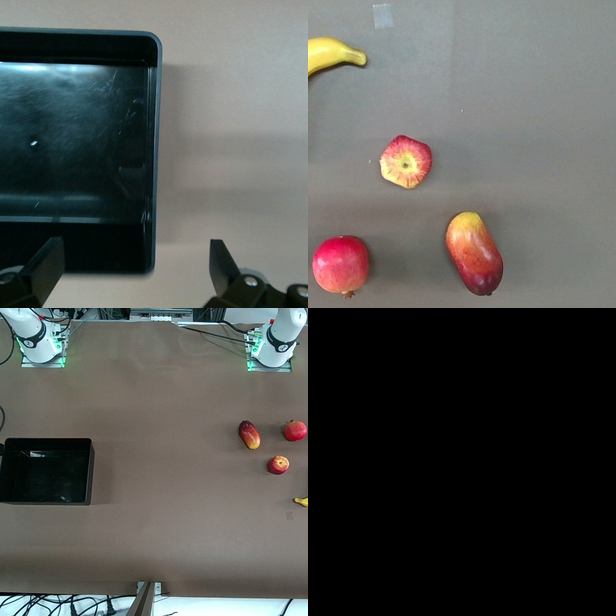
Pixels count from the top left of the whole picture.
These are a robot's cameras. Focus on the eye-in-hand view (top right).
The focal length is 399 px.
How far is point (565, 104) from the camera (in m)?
0.53
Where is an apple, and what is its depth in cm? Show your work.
Pixel: (407, 161)
Edge pixels: (383, 152), (428, 172)
Apparent size = √((428 − 383)² + (172 − 152)²) = 49 px
True size ≈ 6.2 cm
Depth = focal length × true size / apparent size = 399 × 6.2 / 49 = 50.5 cm
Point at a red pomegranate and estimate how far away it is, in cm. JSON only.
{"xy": [342, 265], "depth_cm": 52.5}
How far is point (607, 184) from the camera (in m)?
0.55
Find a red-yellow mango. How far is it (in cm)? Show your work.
Pixel: (474, 252)
Edge pixels: (455, 216), (494, 291)
Apparent size = √((494 − 455)² + (291 − 216)²) = 85 px
True size ≈ 11.5 cm
Depth = focal length × true size / apparent size = 399 × 11.5 / 85 = 54.0 cm
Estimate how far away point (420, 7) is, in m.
0.51
